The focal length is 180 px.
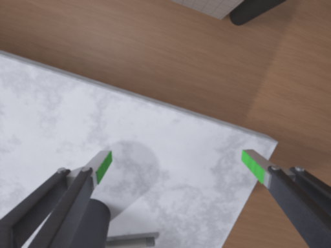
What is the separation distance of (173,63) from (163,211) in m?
0.733

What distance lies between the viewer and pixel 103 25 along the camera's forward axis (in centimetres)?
82.0

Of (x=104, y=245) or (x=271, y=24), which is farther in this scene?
(x=271, y=24)

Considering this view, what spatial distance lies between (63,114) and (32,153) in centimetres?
7.3

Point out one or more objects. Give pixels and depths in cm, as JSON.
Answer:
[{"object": "marker", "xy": [132, 243], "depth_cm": 27.4}, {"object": "cup", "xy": [92, 226], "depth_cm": 21.7}]

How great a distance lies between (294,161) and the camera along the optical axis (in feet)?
3.387

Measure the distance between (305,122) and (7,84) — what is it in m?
1.190

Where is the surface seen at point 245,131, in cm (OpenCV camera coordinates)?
(10.5, 1.0, 24.0)

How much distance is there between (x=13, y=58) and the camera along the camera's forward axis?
0.208 meters

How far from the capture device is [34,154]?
0.790ft

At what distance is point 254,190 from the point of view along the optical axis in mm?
1085

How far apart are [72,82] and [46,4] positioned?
0.848 meters

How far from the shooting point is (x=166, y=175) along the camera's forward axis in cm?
25.3

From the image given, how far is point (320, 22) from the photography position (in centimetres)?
83.1

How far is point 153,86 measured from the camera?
0.901 meters

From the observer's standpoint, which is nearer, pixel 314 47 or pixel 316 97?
pixel 314 47

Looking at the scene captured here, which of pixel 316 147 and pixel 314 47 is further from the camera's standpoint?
pixel 316 147

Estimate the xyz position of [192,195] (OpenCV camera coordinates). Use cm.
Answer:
(3.9, 10.4, 26.3)
